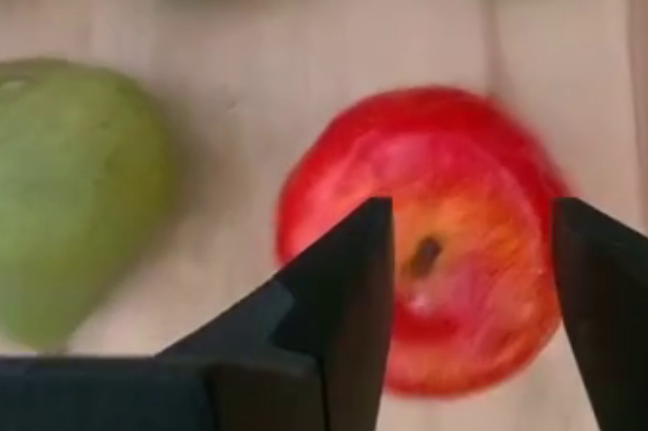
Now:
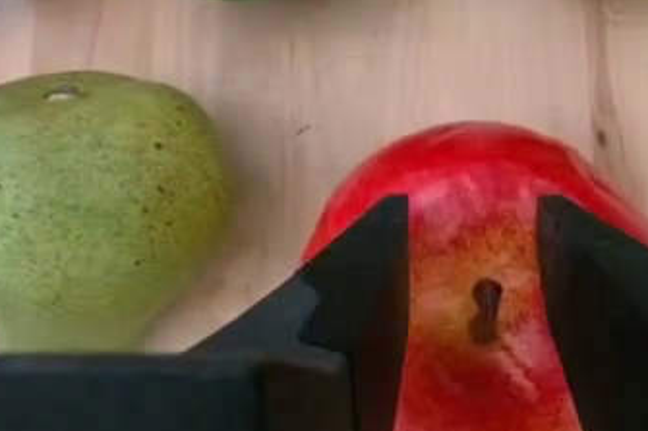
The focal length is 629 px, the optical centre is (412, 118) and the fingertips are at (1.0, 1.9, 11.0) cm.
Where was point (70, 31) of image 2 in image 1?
[10, 19]
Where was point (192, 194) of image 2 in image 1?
[138, 166]
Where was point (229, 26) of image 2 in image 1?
[161, 10]
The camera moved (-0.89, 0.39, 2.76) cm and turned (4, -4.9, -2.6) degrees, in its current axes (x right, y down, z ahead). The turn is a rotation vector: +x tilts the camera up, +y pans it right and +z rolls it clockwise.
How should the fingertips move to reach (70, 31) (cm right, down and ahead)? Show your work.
Match in image 1: (10, 19)
Lens distortion: small
Corrected for the turn = (10, 19) rotated by (-4, 4.9, 2.6) degrees = (89, 51)
Shift in y = 51 − 31 = 20 px
Pixels from centre = 51 − 118 = -67 px
Depth = (focal length × move down − pixels from centre × move ahead) / shift = (629 × 0.39 − (-67) × 2.76) / 20 = (245.31 − (-184.92)) / 20 = 430.23 / 20 = 21.5 cm
Right of the camera = (x − centre x) × depth / focal length = (70 − 412) × 21.5 / 629 = -11.7 cm
Down from the camera = (y − centre y) × depth / focal length = (31 − 118) × 21.5 / 629 = -3.0 cm
From the fingertips = (right, down, depth) − fingertips = (-11.7, -3.0, 21.5) − (1.0, 1.9, 11.0) = (-12.7, -4.9, 10.5) cm
Between the fingers? no
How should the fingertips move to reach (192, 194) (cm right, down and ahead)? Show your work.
Match in image 1: (138, 166)
Lens distortion: small
Corrected for the turn = (138, 166) rotated by (-4, 4.9, 2.6) degrees = (195, 197)
Shift in x = 195 − 192 = 3 px, too small to triangulate
Depth ≈ 15.6 cm
Right of the camera = (x − centre x) × depth / focal length = (192 − 412) × 15.6 / 629 = -5.5 cm
Down from the camera = (y − centre y) × depth / focal length = (194 − 118) × 15.6 / 629 = 1.9 cm
From the fingertips = (right, down, depth) − fingertips = (-5.5, 1.9, 15.6) − (1.0, 1.9, 11.0) = (-6.5, 0.0, 4.6) cm
Between the fingers? no
